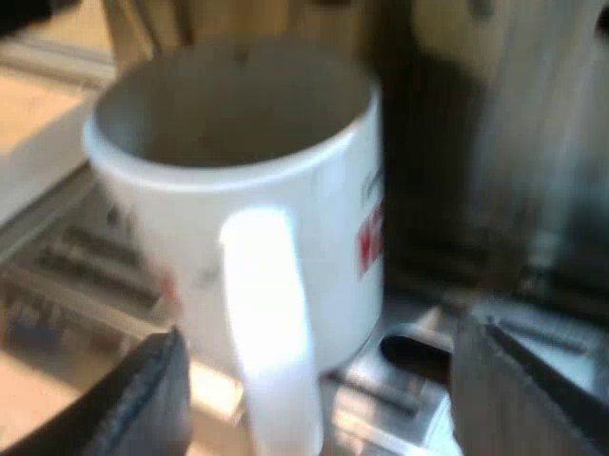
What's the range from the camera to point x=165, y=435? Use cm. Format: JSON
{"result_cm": 9.9}
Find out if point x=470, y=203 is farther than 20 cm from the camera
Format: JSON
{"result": true}
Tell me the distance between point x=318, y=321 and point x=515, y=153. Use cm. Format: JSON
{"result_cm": 10.5}
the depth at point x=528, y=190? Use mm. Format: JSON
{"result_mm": 236}
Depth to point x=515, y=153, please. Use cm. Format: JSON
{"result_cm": 22.9}
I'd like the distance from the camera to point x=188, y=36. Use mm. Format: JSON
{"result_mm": 262}
